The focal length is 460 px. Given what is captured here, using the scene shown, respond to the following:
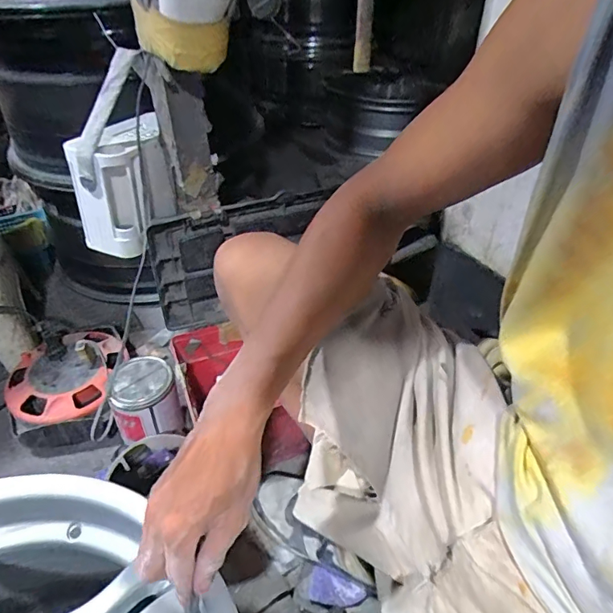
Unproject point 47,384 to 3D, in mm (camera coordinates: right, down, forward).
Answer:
(-417, 125, 724)

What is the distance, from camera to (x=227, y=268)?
51.2 centimetres

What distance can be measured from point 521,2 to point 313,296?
0.235 m

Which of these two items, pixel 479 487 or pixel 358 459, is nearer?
pixel 479 487

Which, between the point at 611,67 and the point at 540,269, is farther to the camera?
the point at 540,269

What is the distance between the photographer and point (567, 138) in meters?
0.241

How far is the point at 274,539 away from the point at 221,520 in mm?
338

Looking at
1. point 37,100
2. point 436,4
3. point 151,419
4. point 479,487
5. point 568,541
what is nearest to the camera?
point 568,541

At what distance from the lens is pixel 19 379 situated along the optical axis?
2.422 feet

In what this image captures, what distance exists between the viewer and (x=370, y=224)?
0.388 m

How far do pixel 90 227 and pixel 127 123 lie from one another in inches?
6.38

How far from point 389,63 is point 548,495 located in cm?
133.4

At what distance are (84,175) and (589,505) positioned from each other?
609 mm

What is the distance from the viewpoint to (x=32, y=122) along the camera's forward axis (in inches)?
31.39

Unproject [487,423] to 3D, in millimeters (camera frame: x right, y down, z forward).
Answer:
(134, 87, 354)

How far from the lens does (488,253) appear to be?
618mm

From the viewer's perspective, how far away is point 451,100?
0.324 metres

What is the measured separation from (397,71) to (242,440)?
132.9 cm

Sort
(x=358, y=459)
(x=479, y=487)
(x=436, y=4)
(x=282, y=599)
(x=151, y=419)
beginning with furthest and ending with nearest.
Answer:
(x=436, y=4) > (x=151, y=419) > (x=282, y=599) > (x=358, y=459) > (x=479, y=487)

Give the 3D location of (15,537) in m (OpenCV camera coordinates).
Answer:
(-0.297, 0.235, 0.462)

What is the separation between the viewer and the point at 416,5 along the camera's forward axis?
1.371 meters

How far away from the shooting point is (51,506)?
18.14 inches

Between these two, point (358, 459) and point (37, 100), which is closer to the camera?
point (358, 459)
